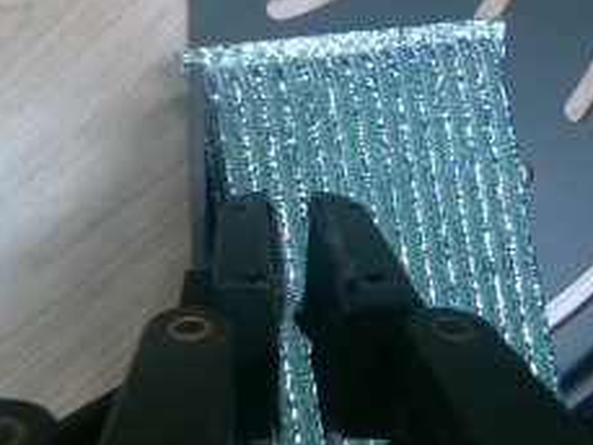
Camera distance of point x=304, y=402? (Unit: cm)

10.8

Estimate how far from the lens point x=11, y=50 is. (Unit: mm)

153

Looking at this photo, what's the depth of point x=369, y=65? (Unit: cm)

13.7

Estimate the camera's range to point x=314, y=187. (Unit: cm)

12.8

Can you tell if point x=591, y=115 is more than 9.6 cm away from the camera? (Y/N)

Y

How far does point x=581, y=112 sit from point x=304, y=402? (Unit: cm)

13.6

